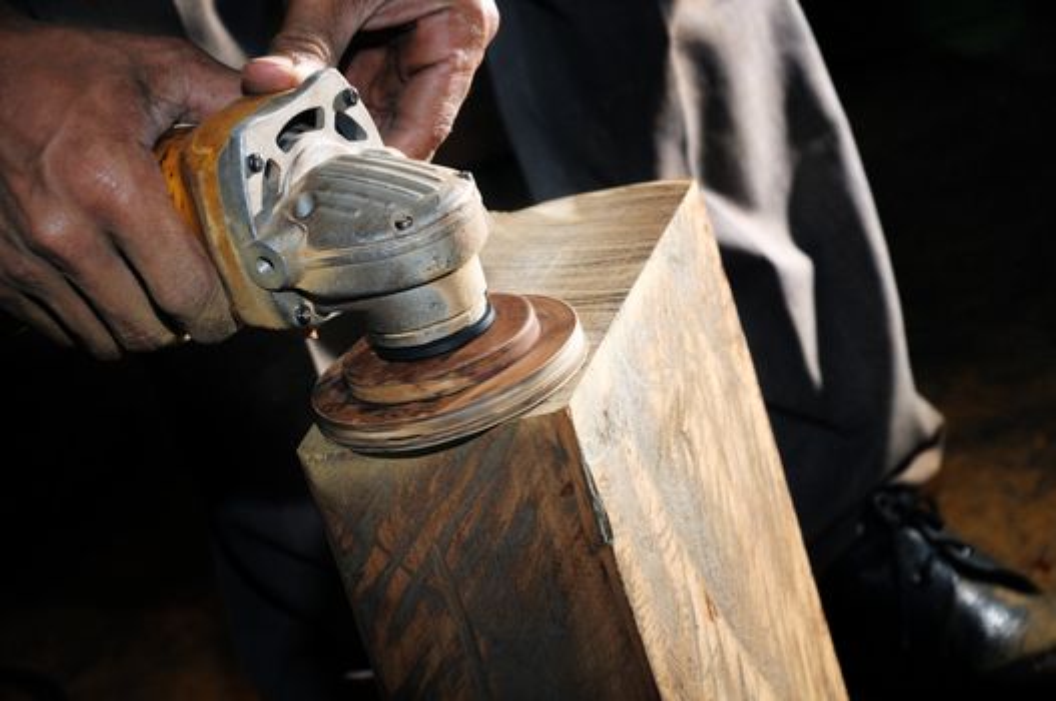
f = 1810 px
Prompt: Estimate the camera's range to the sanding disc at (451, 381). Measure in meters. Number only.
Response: 0.653

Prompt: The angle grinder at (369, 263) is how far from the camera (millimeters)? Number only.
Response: 644

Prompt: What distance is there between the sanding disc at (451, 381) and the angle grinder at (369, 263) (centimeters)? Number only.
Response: 5.2

